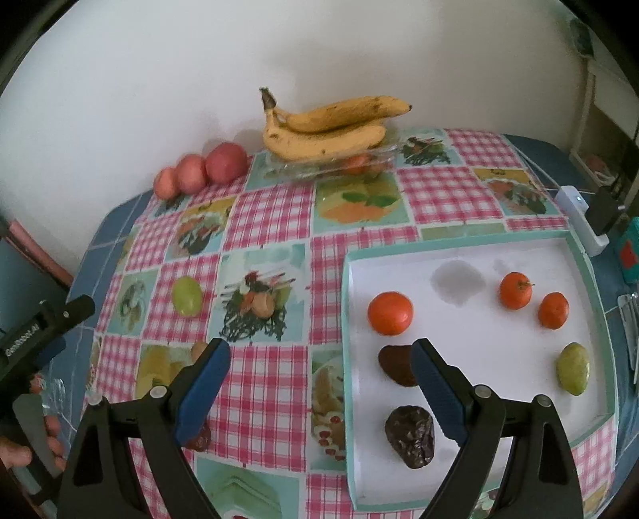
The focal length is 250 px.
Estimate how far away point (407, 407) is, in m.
0.156
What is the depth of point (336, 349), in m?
0.218
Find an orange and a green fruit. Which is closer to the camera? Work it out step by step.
Orange: pixel (391, 309), depth ≈ 19.1 cm
Green fruit: pixel (185, 290), depth ≈ 25.6 cm
Compare the depths: 19.1 < 25.6
Closer: orange
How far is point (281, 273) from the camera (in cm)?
27.3
